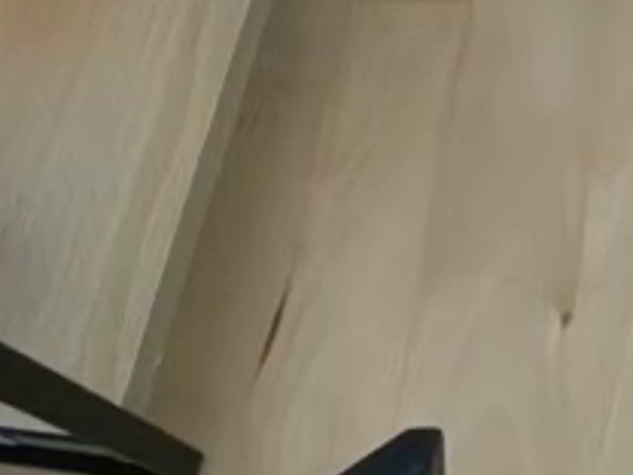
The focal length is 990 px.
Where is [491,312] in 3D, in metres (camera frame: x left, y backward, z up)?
(-0.052, -0.287, -0.022)

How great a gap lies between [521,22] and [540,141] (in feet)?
0.16

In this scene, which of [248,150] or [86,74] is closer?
[86,74]

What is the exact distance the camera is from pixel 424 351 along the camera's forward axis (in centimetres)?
28.9

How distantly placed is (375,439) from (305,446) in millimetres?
21

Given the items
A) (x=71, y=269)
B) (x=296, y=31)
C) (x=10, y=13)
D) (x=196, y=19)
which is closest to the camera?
(x=71, y=269)

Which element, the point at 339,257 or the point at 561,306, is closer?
the point at 561,306

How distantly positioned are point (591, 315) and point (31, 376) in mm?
148

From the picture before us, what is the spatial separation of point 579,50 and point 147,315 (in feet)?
0.53

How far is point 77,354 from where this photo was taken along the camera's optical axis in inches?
10.54

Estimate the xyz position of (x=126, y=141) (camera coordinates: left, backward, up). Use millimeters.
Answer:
(51, -296, 26)

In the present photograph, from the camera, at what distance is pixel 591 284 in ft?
0.92

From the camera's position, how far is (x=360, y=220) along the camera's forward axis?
316 millimetres

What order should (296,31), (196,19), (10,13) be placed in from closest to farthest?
(196,19)
(10,13)
(296,31)

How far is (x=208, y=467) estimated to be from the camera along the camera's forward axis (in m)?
0.29

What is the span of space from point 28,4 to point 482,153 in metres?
0.15

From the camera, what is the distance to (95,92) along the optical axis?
30.8 cm

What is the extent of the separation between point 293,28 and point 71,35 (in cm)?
7.6

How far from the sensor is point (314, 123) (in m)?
0.34

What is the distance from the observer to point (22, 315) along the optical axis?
0.28 m

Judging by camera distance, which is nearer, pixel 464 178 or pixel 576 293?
pixel 576 293

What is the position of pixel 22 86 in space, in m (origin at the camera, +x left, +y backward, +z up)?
(0.083, -0.317, 0.043)

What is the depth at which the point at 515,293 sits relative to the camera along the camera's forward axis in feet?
0.94
